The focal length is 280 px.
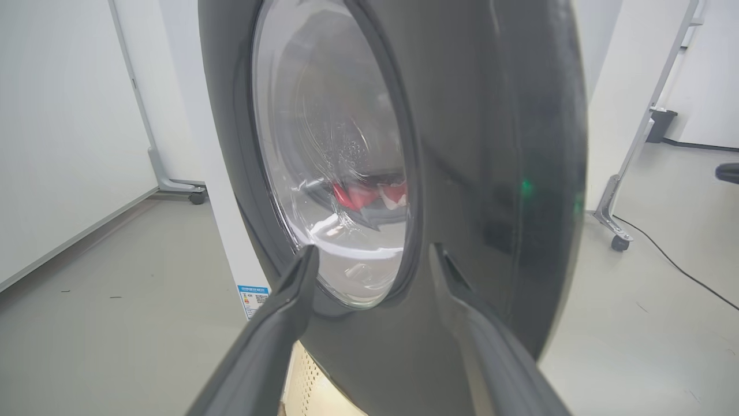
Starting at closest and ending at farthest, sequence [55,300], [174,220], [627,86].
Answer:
[55,300], [627,86], [174,220]

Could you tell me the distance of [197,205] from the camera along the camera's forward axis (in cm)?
118.0

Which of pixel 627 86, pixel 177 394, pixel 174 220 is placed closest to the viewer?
pixel 177 394

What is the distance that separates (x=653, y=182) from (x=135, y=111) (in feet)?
8.60

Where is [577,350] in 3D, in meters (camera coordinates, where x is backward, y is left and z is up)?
(-0.630, -0.474, -0.293)

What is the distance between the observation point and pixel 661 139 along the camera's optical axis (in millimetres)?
2324

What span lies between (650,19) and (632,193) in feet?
3.17

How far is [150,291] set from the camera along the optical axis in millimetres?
744

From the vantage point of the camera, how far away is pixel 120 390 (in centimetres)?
51.5

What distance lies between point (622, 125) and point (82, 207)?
184.9 cm

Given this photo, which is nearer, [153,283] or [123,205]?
[153,283]

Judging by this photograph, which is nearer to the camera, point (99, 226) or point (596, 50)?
point (596, 50)

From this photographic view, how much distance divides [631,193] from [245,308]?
6.146ft

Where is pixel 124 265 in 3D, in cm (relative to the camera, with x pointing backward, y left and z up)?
(-83.2, 74.6, -13.1)

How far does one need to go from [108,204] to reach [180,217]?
0.808 ft

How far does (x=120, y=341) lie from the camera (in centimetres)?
60.7

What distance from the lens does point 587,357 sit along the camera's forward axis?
612mm

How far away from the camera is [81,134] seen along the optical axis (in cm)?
87.0

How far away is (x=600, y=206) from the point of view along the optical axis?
42.55 inches

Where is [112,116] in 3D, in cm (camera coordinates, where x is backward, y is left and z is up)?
(-96.2, 91.5, 37.7)

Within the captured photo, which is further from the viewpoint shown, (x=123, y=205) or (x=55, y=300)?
(x=123, y=205)

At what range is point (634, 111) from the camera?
89.7cm

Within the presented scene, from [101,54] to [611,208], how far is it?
6.313 feet
